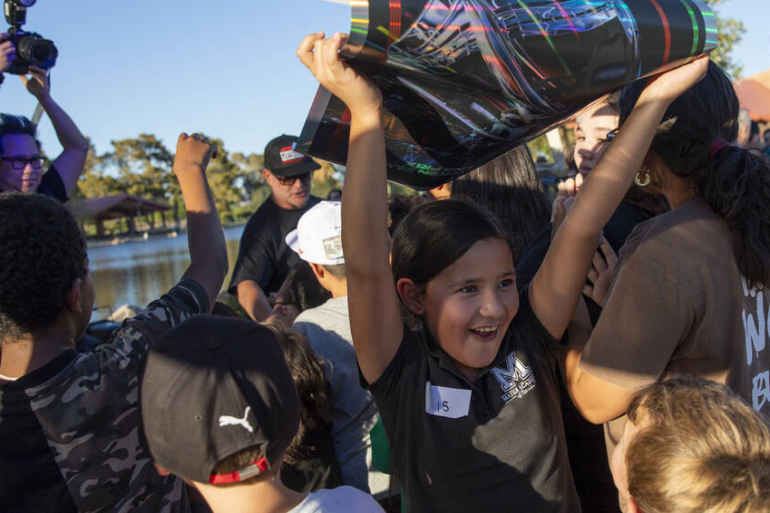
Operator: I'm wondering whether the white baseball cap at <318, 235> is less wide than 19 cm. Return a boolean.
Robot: true
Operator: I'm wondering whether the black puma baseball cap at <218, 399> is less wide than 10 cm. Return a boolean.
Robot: false
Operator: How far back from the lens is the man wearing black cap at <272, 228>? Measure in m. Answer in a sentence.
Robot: Seen from the camera, the man wearing black cap at <272, 228> lies at a depth of 2.850 m.
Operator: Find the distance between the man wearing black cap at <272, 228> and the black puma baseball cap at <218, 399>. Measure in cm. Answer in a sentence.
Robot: Taking depth into account, the man wearing black cap at <272, 228> and the black puma baseball cap at <218, 399> are 196.7 cm apart.
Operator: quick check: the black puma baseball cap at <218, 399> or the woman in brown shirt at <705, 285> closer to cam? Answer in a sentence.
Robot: Out of the black puma baseball cap at <218, 399> and the woman in brown shirt at <705, 285>, closest to the camera is the black puma baseball cap.
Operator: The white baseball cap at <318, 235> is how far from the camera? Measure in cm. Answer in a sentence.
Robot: The white baseball cap at <318, 235> has a depth from the camera of 185.9 cm.
